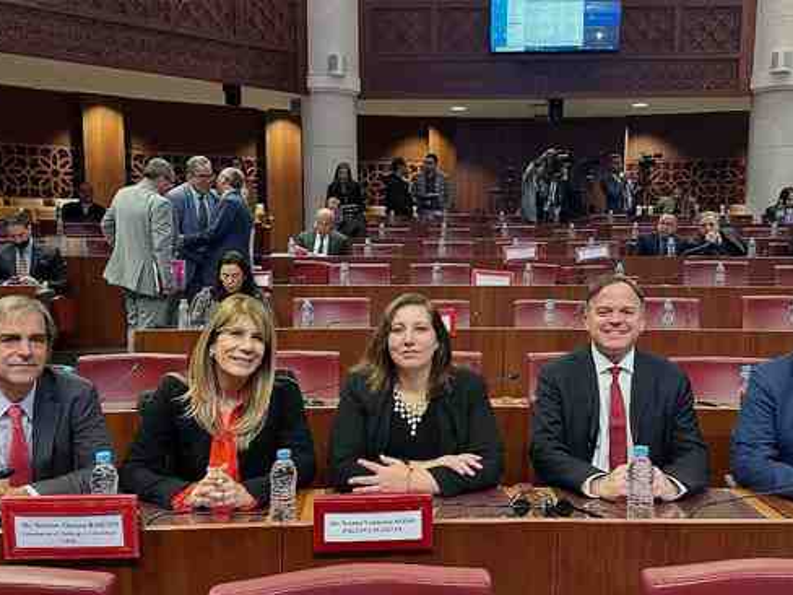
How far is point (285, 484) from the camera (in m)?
1.89
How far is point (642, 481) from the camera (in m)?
1.89
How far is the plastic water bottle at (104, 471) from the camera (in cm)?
202.5
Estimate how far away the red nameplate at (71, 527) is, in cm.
161.3
